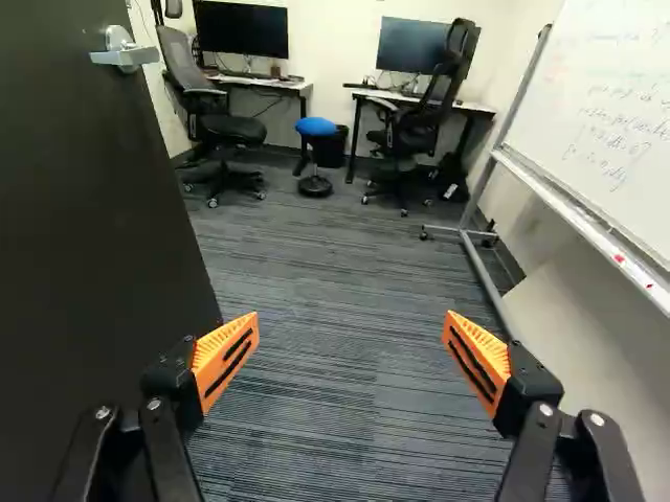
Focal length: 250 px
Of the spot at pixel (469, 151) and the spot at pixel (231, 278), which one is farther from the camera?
the spot at pixel (469, 151)
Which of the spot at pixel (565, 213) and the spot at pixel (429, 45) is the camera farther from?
the spot at pixel (429, 45)
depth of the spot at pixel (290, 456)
0.82 m
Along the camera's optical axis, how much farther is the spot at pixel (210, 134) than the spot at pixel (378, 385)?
0.66 m
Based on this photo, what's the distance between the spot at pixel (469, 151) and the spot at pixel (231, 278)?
2.53 m
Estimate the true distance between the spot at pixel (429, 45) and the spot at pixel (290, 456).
2.91 m
